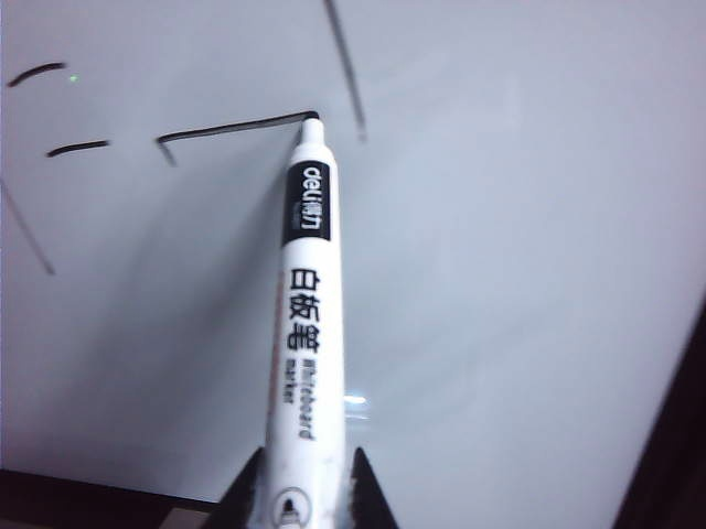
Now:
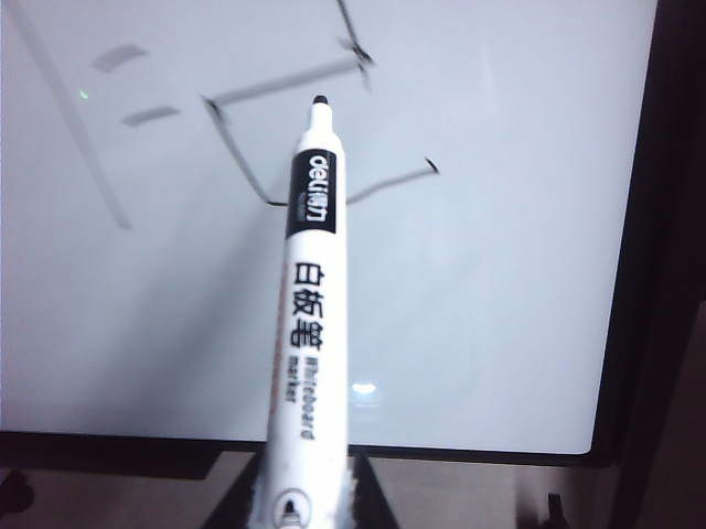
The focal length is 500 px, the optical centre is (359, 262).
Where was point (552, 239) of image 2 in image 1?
[588, 341]
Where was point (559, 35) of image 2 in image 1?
[637, 90]
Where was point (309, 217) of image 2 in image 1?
moved
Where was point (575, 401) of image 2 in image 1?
[591, 510]
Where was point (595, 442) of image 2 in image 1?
out of view
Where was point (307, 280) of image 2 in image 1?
moved
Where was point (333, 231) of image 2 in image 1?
moved
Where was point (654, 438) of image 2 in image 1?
out of view
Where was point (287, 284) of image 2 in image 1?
moved
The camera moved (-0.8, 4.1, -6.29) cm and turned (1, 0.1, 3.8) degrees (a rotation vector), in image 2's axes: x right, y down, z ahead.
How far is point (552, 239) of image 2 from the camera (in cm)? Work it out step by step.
Match in image 1: (588, 341)
Lens distortion: small
With the camera's turn undone = (588, 341) rotated by (-1, -0.1, -3.8) degrees = (593, 335)
Parallax in y = 335 − 239 = 96 px
Pixels from centre = 335 − 262 = 73 px
Depth = (focal length × move down − pixels from centre × move ahead) ÷ parallax = (500 × 4.1 − 73 × (-6.29)) ÷ 96 = (2050 − (-459.17)) ÷ 96 = 2509.17 ÷ 96 = 26.1 cm
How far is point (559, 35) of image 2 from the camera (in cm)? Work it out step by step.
Match in image 1: (637, 90)
Lens distortion: small
With the camera's turn undone = (637, 90) rotated by (-1, -0.1, -3.8) degrees = (623, 82)
Parallax in x = 623 − 559 = 64 px
Pixels from centre = 623 − 359 = 264 px
Depth = (focal length × move right − pixels from centre × move ahead) ÷ parallax = (500 × (-0.8) − 264 × (-6.29)) ÷ 64 = (-400 − (-1660.56)) ÷ 64 = 1260.56 ÷ 64 = 19.7 cm
